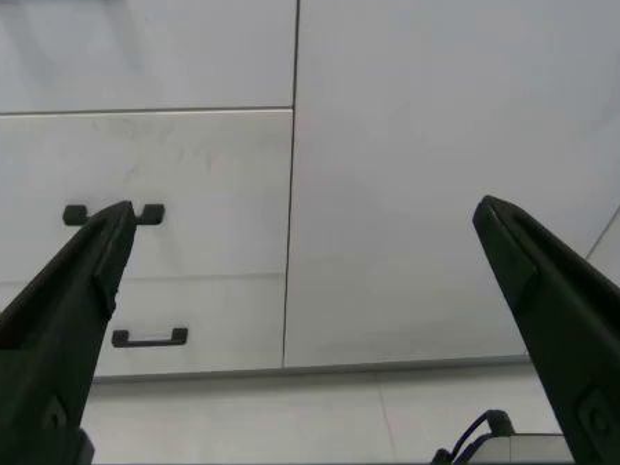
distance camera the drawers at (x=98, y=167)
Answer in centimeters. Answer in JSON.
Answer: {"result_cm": 43.1}
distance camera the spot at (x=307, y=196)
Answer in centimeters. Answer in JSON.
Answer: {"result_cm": 48.4}
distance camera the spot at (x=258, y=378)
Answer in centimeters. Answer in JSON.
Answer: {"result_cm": 77.8}
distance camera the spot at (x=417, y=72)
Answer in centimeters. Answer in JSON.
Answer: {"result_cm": 41.4}
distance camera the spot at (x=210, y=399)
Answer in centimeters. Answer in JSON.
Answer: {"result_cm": 74.3}
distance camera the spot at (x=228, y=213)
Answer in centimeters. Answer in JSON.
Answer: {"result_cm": 48.4}
